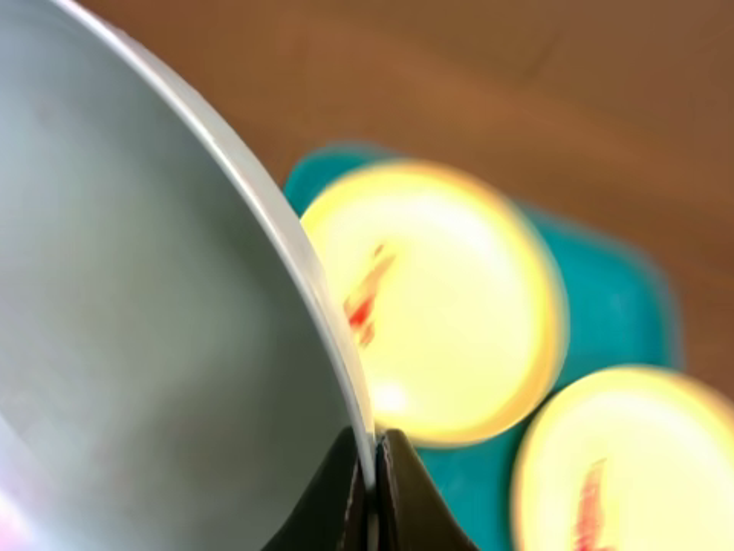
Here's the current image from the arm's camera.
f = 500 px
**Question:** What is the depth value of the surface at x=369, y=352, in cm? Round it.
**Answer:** 30 centimetres or so.

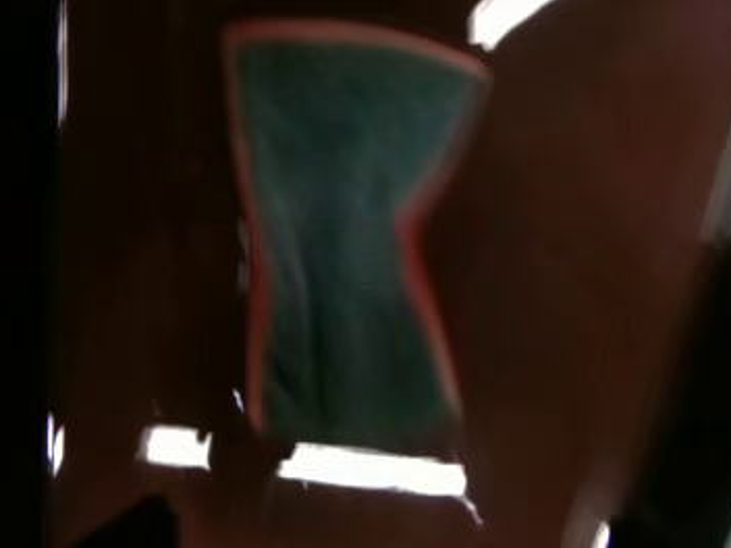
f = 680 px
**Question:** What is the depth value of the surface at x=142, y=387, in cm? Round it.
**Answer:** 18 centimetres or so.

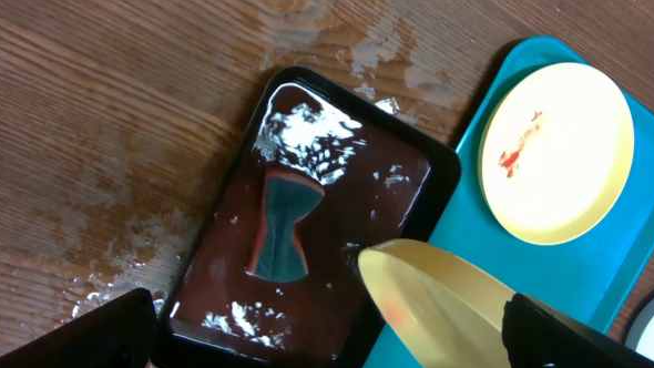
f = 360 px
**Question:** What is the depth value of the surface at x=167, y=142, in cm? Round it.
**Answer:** 30 centimetres or so.

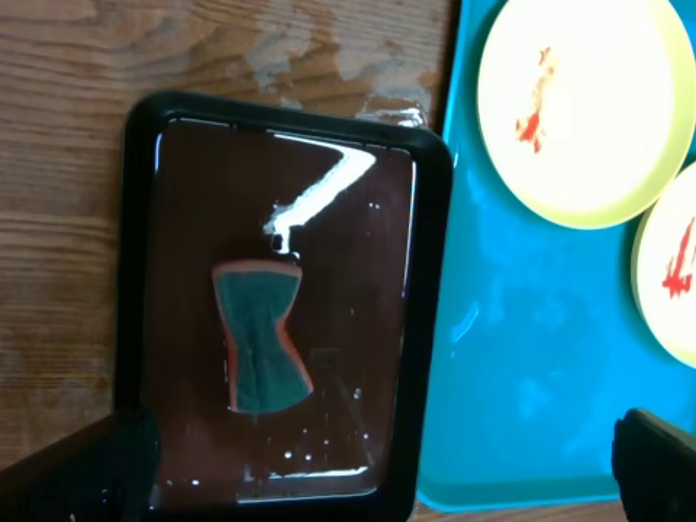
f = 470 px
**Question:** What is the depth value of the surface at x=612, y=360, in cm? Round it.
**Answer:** 38 centimetres or so.

